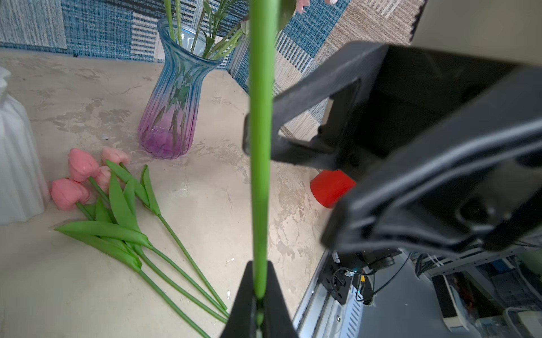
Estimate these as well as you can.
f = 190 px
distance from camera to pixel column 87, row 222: 24.7 cm.
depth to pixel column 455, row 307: 55.2 cm.
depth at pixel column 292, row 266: 40.5 cm.
